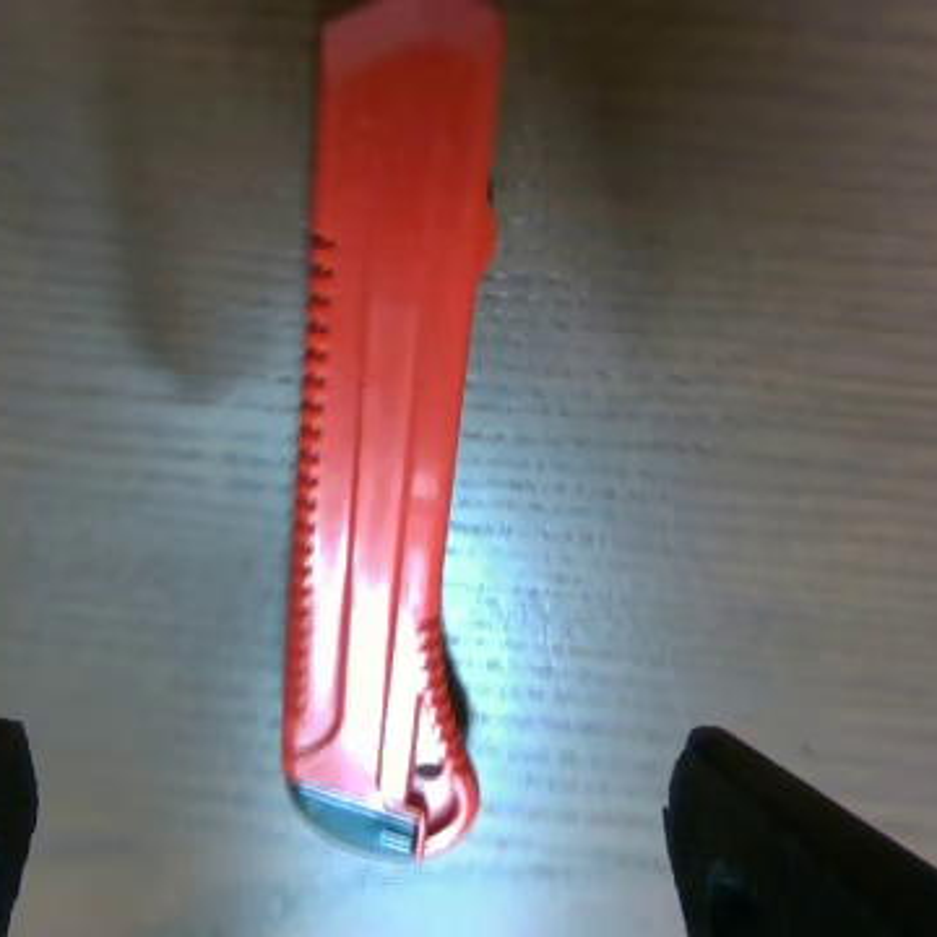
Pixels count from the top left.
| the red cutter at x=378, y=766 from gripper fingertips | 6.3 cm. |
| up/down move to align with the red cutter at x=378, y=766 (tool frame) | 4.5 cm down. |
